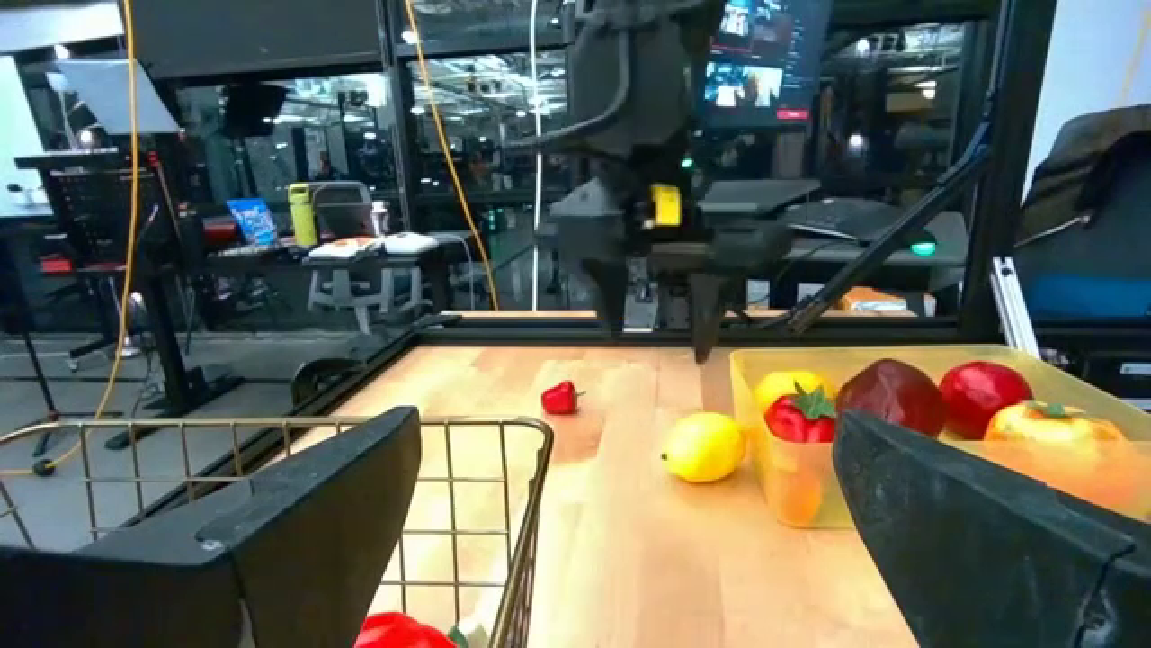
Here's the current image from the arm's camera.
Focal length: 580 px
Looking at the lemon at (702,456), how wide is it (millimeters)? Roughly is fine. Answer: 61 mm
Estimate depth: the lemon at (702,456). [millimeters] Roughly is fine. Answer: 443 mm
